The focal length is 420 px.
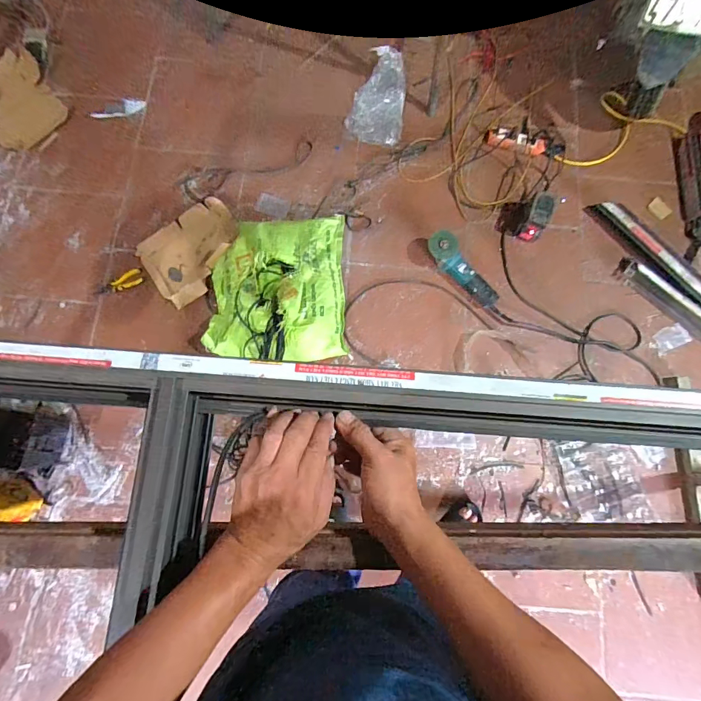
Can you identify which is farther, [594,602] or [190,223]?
[190,223]

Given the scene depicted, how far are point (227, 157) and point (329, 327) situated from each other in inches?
30.26

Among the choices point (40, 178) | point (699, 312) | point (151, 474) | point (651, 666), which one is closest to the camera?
point (151, 474)

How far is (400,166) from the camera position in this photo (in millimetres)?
1475

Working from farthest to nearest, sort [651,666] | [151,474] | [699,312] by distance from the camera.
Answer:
[699,312]
[651,666]
[151,474]

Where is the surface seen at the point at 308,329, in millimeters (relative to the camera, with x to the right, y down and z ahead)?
(-129, -66, 1274)

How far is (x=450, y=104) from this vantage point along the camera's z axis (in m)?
1.51

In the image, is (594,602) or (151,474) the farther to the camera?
(594,602)

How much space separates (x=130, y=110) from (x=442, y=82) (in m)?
1.16

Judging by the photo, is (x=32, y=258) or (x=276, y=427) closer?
(x=276, y=427)

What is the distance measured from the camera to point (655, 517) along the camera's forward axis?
1210 millimetres

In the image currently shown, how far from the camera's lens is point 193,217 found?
141.2 centimetres

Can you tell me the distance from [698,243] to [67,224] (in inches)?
84.13

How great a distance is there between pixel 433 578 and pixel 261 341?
1.02 meters

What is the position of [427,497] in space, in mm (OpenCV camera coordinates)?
(229, 435, 1231)

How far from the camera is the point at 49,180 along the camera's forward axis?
145.0 centimetres

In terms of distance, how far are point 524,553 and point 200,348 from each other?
1.13 m

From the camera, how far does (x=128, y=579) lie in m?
0.37

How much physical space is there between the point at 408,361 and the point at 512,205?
64.4 cm

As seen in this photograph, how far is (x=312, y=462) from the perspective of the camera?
399mm

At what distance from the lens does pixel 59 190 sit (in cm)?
144.9

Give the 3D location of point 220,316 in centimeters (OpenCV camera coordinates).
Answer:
(-40.2, -10.6, 128.3)

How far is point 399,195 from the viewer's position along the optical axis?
1.45 metres
